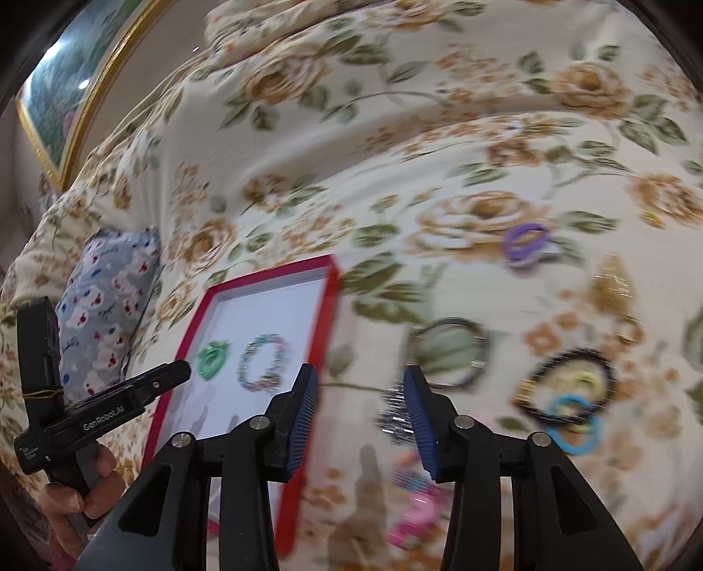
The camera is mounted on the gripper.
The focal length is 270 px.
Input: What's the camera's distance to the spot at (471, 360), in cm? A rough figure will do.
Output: about 18 cm
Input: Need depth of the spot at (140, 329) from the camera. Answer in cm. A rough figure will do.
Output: about 55 cm
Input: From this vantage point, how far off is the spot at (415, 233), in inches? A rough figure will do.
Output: about 11 in
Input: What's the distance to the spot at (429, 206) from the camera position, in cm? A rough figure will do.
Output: about 30 cm
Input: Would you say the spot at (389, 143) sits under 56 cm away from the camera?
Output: yes
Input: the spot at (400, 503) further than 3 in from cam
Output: yes
